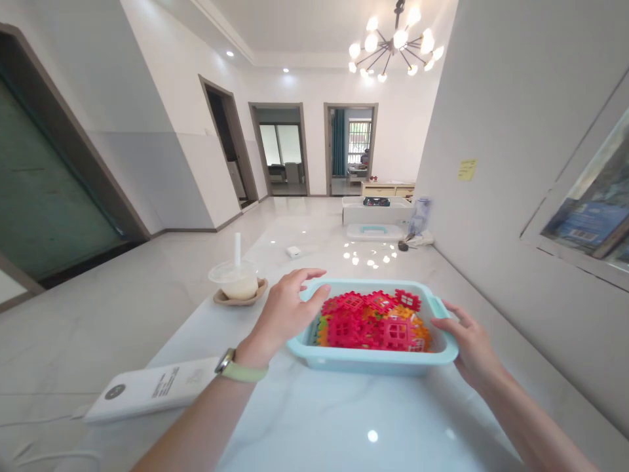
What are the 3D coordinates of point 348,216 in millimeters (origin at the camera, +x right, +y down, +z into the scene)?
(182, -137, 1031)

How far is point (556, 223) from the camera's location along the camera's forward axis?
32.1 centimetres

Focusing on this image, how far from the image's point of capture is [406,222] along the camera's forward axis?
3.131ft

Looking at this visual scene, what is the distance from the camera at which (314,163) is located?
13.660 ft

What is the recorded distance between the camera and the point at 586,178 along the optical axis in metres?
0.272

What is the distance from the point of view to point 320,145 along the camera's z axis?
3653mm

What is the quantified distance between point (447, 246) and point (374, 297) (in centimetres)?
46.6

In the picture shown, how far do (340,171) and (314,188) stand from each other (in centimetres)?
346.2

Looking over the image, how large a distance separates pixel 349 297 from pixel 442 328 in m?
0.166

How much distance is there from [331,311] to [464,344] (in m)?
0.220

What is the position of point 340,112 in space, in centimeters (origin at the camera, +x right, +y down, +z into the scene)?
(75.5, -460.4, 566.1)

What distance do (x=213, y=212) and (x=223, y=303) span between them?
95.51 inches

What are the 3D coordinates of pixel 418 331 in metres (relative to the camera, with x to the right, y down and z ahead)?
(0.166, 0.200, 0.304)

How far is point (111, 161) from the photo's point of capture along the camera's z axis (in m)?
2.130

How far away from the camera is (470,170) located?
530 mm

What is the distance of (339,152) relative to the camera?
6.771 metres

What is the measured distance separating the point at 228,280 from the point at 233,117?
3728 mm

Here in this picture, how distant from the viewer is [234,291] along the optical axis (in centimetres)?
50.2
